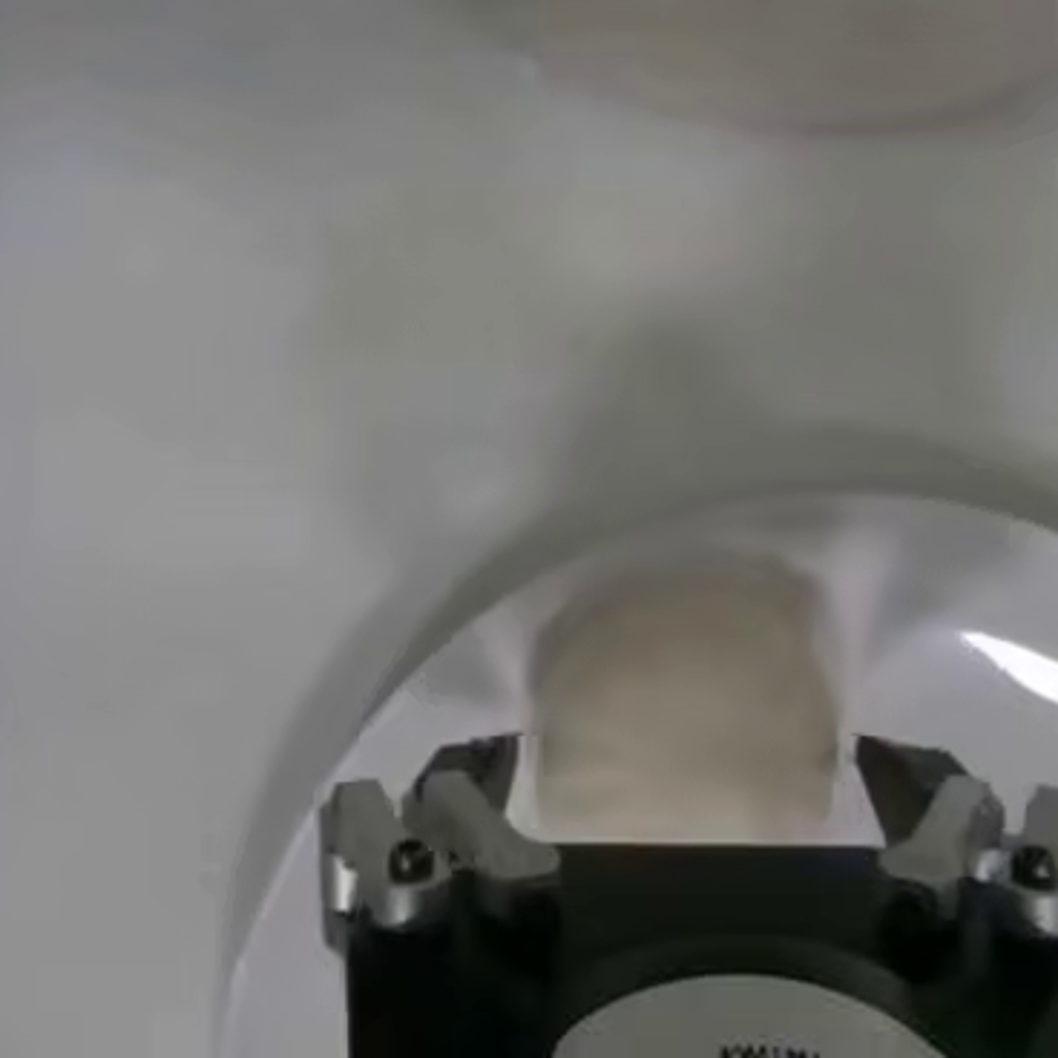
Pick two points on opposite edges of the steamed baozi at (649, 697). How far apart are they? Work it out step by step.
Physical span: about 8.2 cm
Opposite edges: (533, 697), (838, 697)
Span in pixels = 838 - 533 = 305 px
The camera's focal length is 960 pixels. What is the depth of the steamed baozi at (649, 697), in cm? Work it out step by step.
Distance = focal length * physical span / span in pixels = 960 * 8.2 / 305 = 25.8 cm
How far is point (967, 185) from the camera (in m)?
0.284
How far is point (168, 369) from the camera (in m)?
0.265
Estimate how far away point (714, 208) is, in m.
0.278
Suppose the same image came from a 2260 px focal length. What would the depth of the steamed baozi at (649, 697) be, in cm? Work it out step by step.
Distance = focal length * physical span / span in pixels = 2260 * 8.2 / 305 = 60.8 cm
